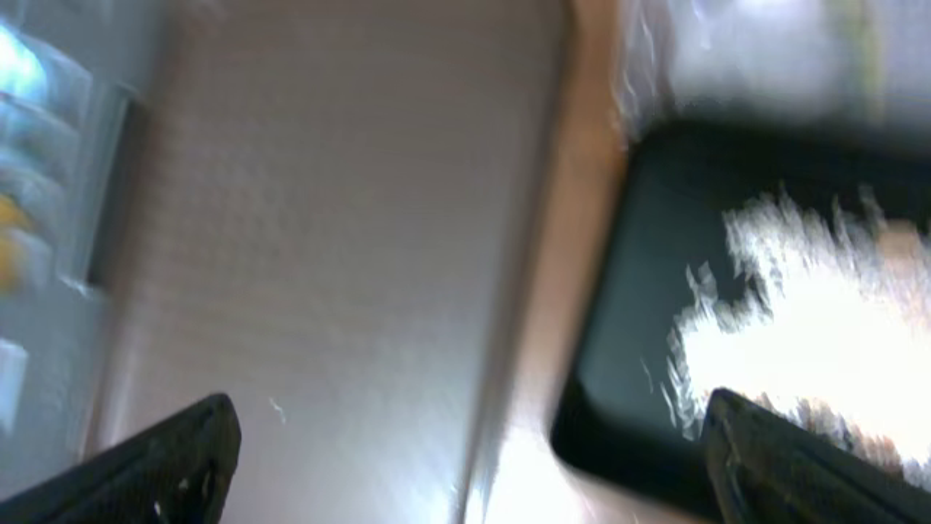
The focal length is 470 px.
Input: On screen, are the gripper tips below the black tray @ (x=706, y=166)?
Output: yes
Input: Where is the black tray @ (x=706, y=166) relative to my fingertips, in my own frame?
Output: 12.8 centimeters right, 1.3 centimeters up and 17.5 centimeters forward
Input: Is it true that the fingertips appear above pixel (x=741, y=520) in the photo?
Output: yes
